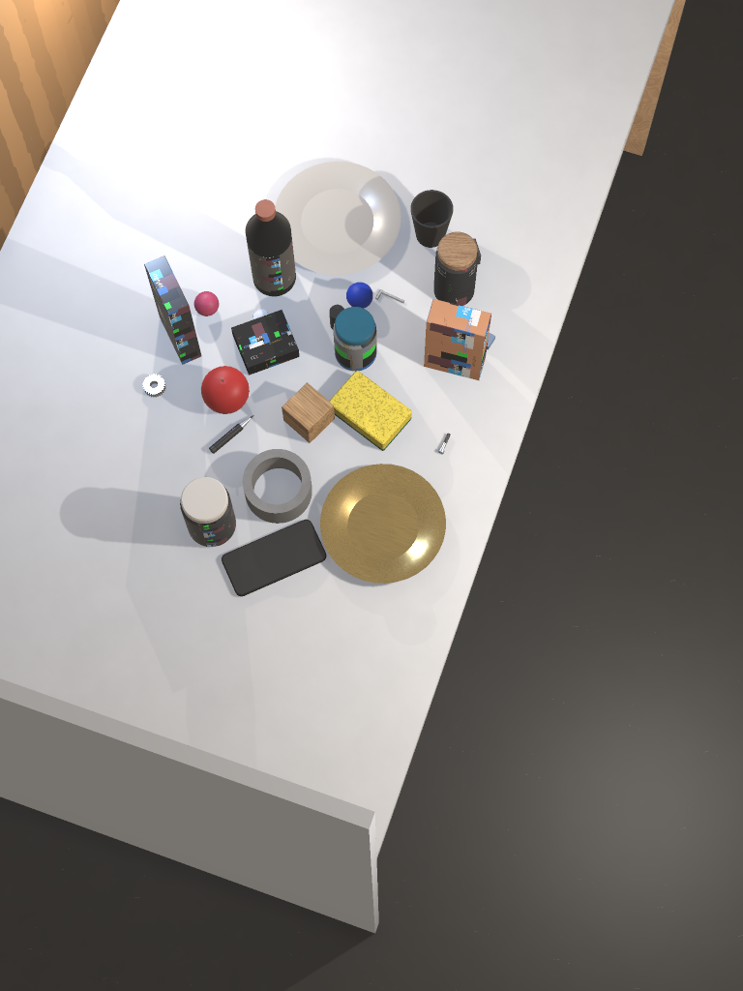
What's the camera's distance to the phone at (274, 557)? Answer: 2.52 m
Can you tell how far the box at (265, 342) is from the camera? Answer: 2.62 m
Depth check: which is nearer the camera, the point at (349, 945) or the jar at (456, 268)? Answer: The jar at (456, 268)
Tell me the distance between the jar at (456, 268) and the box at (265, 342). Answer: 0.32 m
Quick one: depth of the point at (417, 470)? Answer: 2.58 m
What is the distance between the camera and the point at (683, 29)? Answer: 3.67 m
distance camera the point at (708, 845) Answer: 3.09 m
How much distance separates the camera from the point at (284, 566)? Answer: 2.52 m
